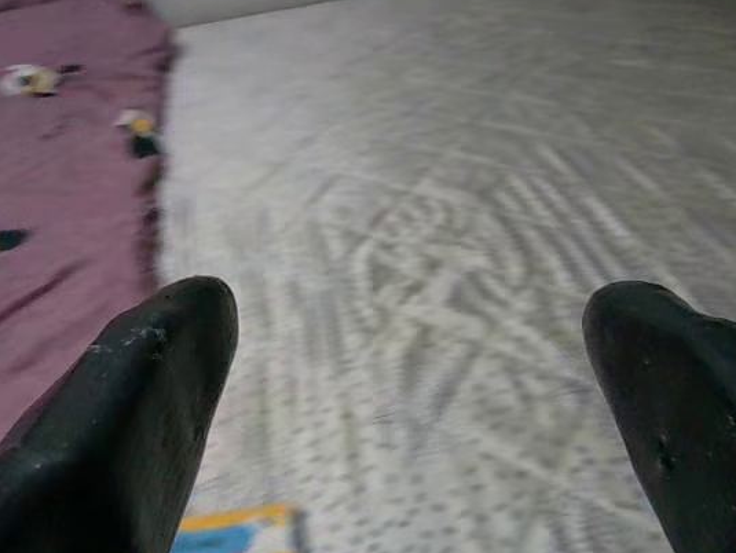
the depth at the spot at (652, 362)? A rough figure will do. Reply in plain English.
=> It's about 79 mm away.
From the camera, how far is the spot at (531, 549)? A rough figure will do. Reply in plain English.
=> I'd estimate 376 mm.
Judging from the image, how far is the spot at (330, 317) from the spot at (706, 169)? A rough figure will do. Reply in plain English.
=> Somewhere around 488 mm.
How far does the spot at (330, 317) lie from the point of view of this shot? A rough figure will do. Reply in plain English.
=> Estimated at 553 mm.
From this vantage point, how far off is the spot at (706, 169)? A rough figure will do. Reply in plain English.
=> 666 mm or so.
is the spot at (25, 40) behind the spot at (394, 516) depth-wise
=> yep
